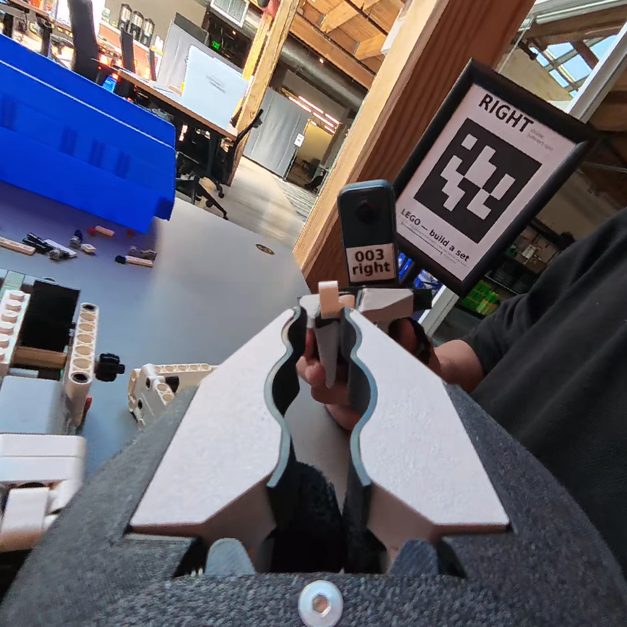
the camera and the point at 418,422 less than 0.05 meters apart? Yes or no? No.
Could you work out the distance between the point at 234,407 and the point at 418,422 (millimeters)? 44
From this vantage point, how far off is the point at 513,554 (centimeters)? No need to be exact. 5
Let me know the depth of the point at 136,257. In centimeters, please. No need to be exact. 39
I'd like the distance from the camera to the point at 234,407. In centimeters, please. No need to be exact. 9
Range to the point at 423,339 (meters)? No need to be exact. 0.30
